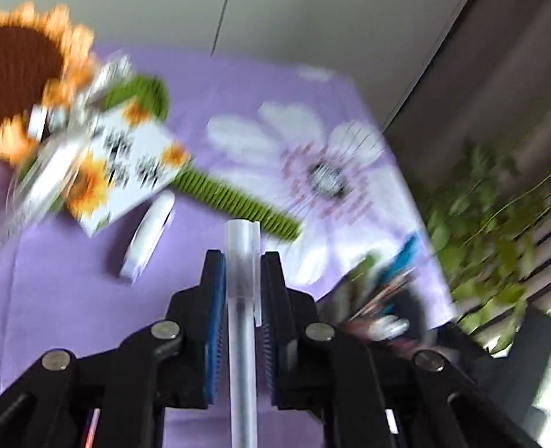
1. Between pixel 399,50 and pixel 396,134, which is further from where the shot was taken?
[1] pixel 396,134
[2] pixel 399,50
1
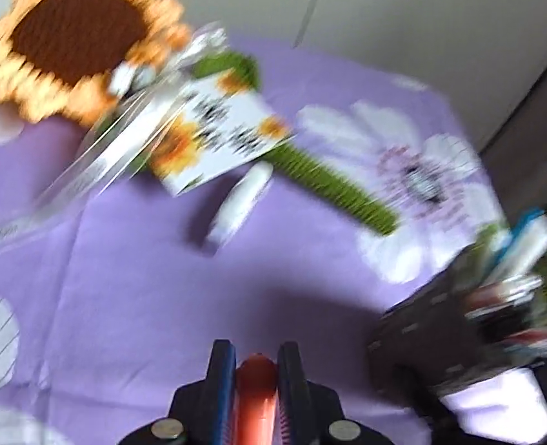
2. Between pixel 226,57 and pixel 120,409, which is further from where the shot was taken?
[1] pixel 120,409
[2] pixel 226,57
2
